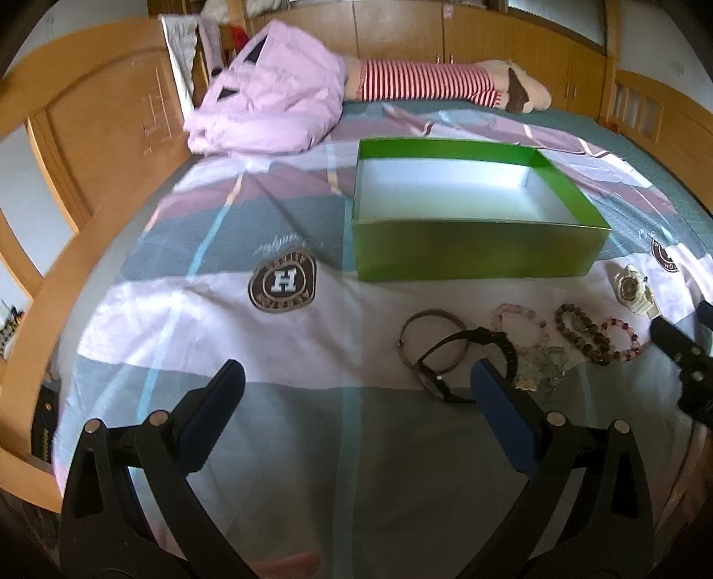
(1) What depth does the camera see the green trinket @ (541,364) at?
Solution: 7.3 in
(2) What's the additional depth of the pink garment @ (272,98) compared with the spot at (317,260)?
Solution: 8.5 in
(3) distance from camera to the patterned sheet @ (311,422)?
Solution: 7.1 in
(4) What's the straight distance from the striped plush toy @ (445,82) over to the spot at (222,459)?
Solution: 45.4 in
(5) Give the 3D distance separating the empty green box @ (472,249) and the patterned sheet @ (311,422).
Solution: 7.6 in
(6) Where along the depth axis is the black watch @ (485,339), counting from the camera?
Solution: 8.3 in
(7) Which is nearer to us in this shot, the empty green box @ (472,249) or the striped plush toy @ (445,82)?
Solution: the empty green box
